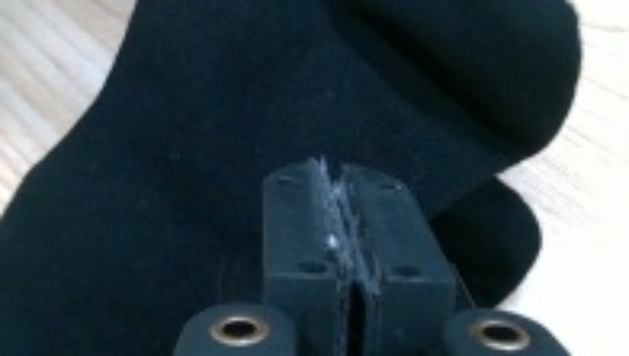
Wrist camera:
**Question:** Estimate the camera's range to the point at (543, 229).
**Answer:** That's 180 millimeters.

**Question:** the camera and the point at (290, 27) more than 90 millimeters apart? (yes/no)
**Answer:** yes

**Question:** Estimate the camera's range to the point at (59, 78).
**Answer:** Roughly 202 millimeters from the viewpoint.

